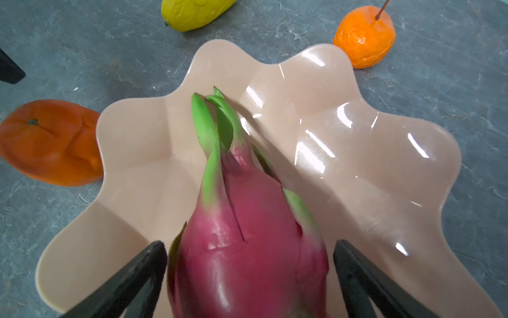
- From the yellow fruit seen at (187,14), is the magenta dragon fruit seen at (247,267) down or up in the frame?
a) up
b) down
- b)
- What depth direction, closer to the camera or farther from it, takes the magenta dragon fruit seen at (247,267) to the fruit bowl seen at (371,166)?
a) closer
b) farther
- b)
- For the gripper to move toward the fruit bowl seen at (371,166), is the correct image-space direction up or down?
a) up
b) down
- a)
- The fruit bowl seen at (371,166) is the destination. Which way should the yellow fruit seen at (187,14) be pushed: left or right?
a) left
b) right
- b)
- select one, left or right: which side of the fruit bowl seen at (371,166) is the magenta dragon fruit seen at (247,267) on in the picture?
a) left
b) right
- a)
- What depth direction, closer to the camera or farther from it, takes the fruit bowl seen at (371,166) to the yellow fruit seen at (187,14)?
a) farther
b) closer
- a)
